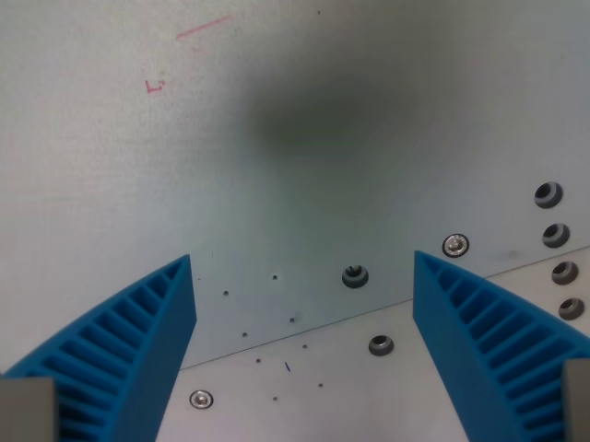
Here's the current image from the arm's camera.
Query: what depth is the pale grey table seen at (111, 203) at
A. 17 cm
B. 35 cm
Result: B
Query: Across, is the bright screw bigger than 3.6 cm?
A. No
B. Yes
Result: A
